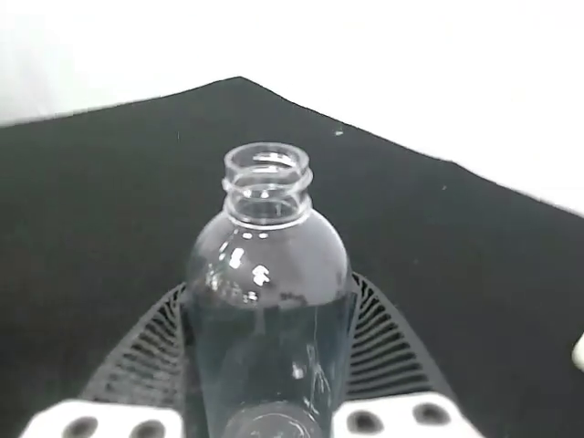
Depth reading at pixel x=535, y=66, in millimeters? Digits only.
342
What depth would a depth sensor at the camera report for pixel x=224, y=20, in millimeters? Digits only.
496
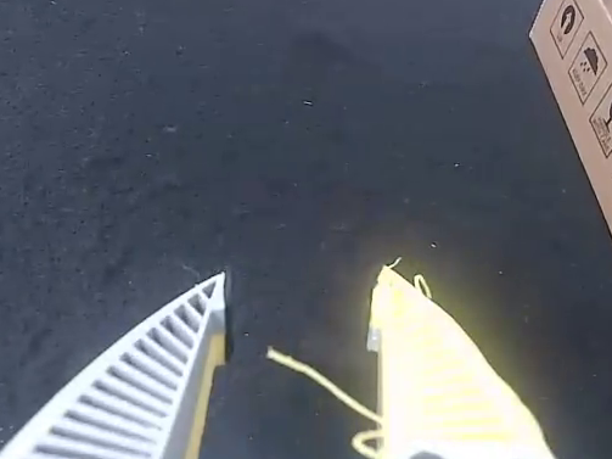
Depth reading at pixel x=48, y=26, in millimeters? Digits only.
307
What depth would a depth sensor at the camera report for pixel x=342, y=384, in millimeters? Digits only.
197
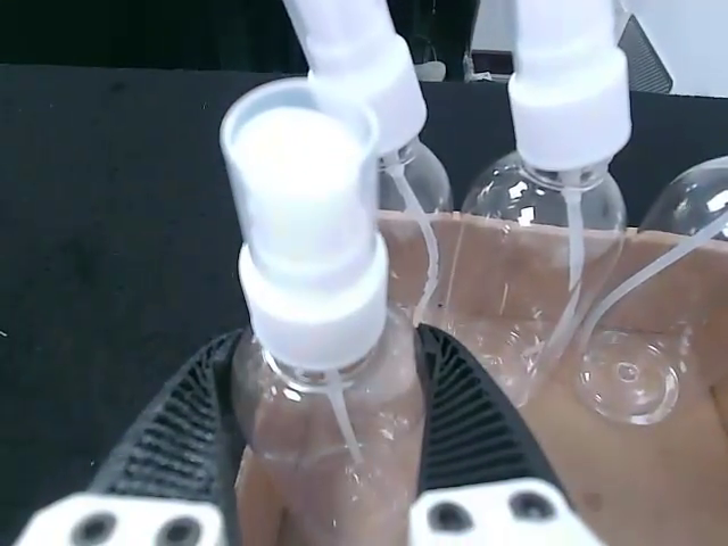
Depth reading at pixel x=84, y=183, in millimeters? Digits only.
253
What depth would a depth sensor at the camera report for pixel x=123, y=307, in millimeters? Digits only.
213
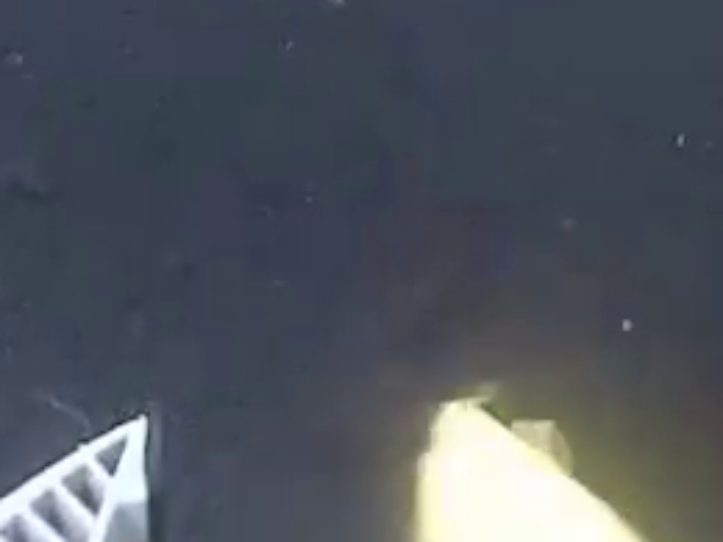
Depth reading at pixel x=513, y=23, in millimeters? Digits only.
277
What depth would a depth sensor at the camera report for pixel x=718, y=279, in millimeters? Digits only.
239
